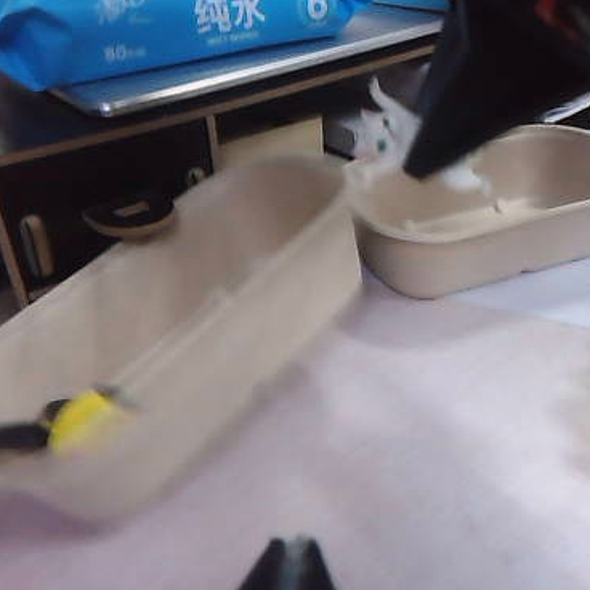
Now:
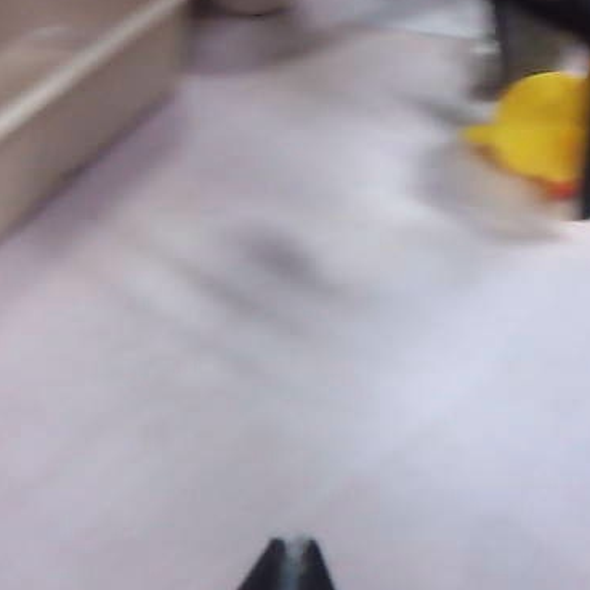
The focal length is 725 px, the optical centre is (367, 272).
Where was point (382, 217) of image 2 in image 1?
[543, 493]
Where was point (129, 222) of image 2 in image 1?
[330, 475]
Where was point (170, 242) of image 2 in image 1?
[363, 498]
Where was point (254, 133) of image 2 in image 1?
[430, 404]
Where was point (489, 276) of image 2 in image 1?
out of view
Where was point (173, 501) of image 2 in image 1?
out of view
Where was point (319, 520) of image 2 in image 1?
out of view
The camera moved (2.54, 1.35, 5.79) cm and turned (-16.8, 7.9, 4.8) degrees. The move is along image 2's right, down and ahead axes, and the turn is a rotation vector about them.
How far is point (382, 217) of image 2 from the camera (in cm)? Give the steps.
Same point in image 1: (543, 493)
Lens distortion: small
Corrected for the turn = (543, 493) rotated by (16.8, -7.9, -4.8) degrees = (442, 261)
Shift in x = 442 - 382 = 60 px
Pixels from centre = 442 - 367 = 75 px
Depth = (focal length * move right - pixels from centre * move ahead) / shift = (725 * 2.54 - 75 * 5.79) / 60 = (1841.5 - 434.25) / 60 = 1407.25 / 60 = 23.5 cm
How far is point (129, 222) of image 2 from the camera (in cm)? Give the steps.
Same point in image 1: (330, 475)
Lens distortion: small
Corrected for the turn = (330, 475) rotated by (16.8, -7.9, -4.8) degrees = (239, 265)
Shift in x = 239 - 129 = 110 px
Pixels from centre = 239 - 367 = -128 px
Depth = (focal length * move right - pixels from centre * move ahead) / shift = (725 * 2.54 - (-128) * 5.79) / 110 = (1841.5 - (-741.12)) / 110 = 2582.62 / 110 = 23.5 cm
